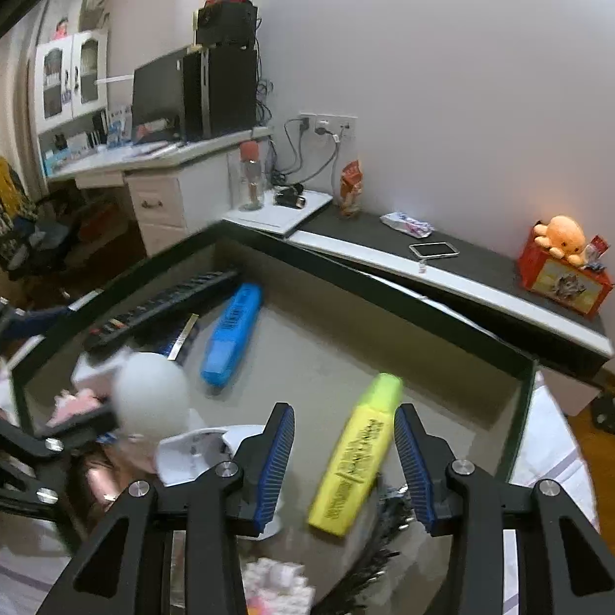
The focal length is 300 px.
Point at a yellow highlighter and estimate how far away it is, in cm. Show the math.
Location: (356, 457)
Edges: (336, 444), (382, 463)
Apparent size = √((382 - 336)² + (463 - 444)²) = 50 px
Actual size ≈ 2.7 cm
Depth = focal length × actual size / apparent size = 300 × 2.7 / 50 = 16.2 cm
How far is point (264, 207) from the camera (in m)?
1.051
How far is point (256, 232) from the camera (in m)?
0.235
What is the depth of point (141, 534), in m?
0.048
